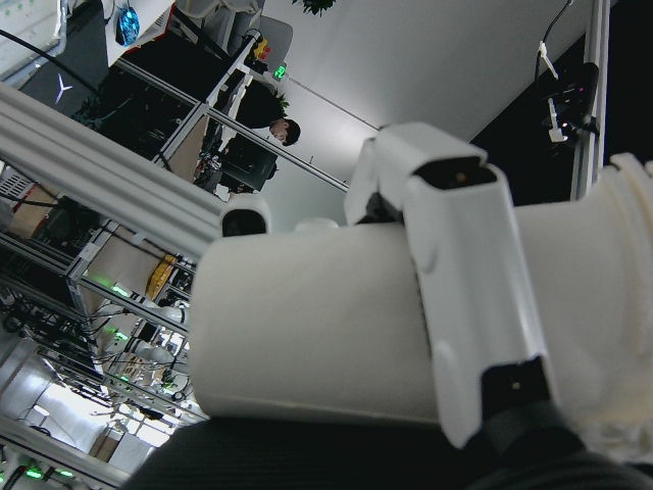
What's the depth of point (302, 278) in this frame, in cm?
~10.5 centimetres
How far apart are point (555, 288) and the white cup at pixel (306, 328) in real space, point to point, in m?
~0.052 metres
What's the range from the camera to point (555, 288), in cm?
~9.7 centimetres
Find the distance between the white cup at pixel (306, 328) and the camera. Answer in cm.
~10.0 centimetres
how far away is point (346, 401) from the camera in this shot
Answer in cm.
~9.8 centimetres
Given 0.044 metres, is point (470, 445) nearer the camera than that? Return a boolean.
False
